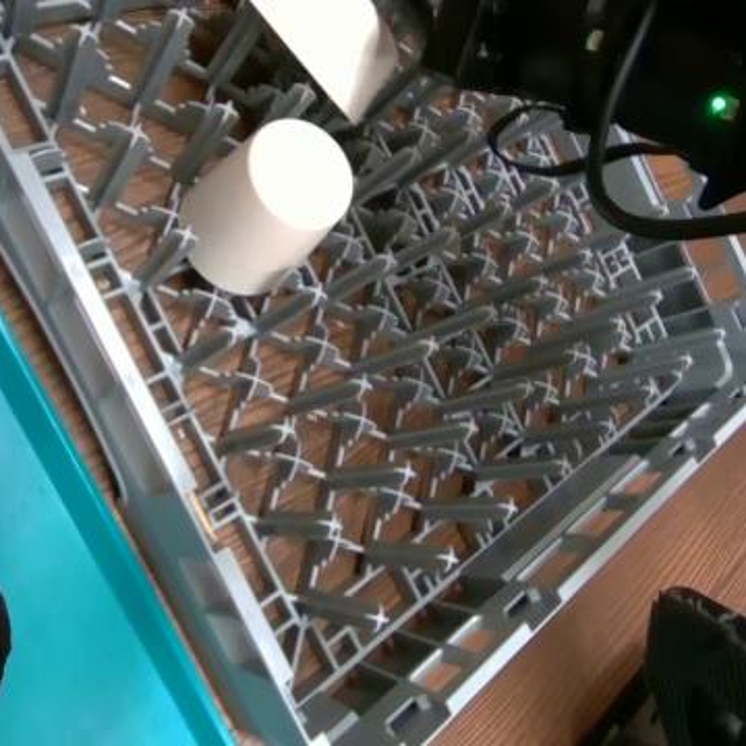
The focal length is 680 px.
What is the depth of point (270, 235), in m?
0.331
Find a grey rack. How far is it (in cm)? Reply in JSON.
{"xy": [403, 434], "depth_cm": 44.8}
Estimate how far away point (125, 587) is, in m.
0.357
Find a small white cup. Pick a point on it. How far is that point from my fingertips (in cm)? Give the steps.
Where the fingertips would meet: at (321, 613), depth ~ 9.5 cm
Small white cup: at (266, 206), depth ~ 31.6 cm
Forward = object depth - fingertip depth = 31.6 - 9.5 = 22.1 cm
Right of the fingertips ~ -2.8 cm
Down from the fingertips ~ -11.3 cm
Straight-line distance = sqrt(forward**2 + right**2 + down**2) = sqrt(22.1**2 + (-2.8)**2 + (-11.3)**2) = 25.0 cm
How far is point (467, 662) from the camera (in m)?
0.363
